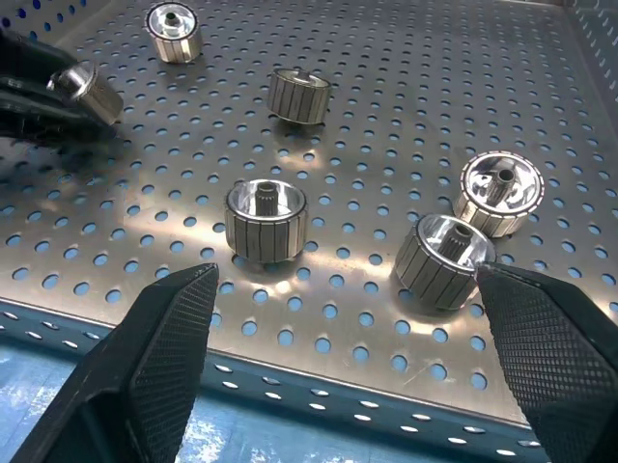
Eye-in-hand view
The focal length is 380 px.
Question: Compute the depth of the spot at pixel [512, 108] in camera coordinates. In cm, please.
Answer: 26.8

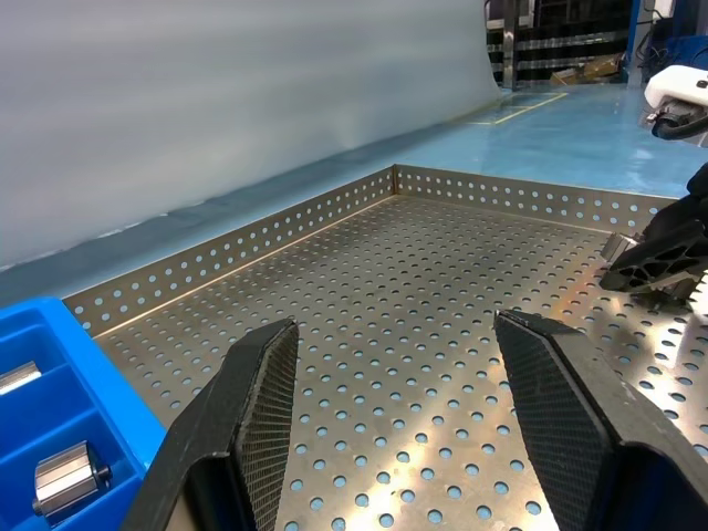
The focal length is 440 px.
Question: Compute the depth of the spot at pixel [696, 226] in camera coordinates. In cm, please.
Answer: 25.8

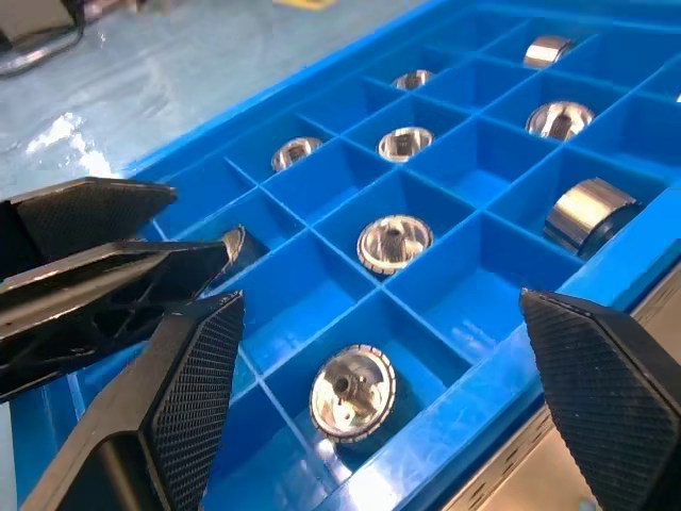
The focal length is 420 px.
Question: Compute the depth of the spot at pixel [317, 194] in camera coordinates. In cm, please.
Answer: 25.7

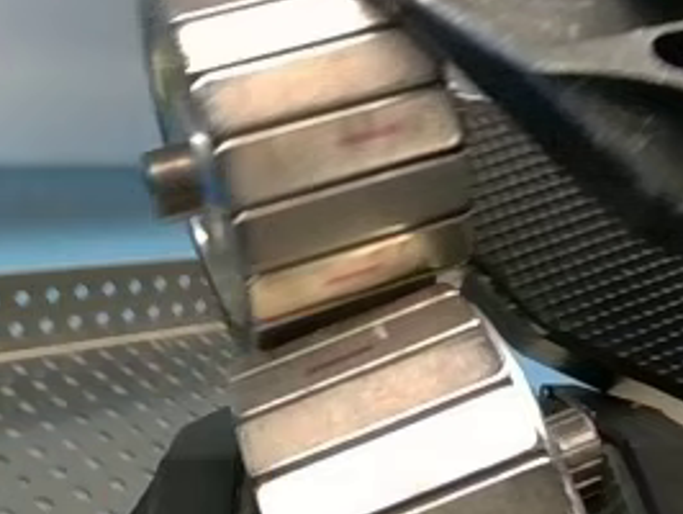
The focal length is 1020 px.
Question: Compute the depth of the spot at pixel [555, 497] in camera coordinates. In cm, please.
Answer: 7.4

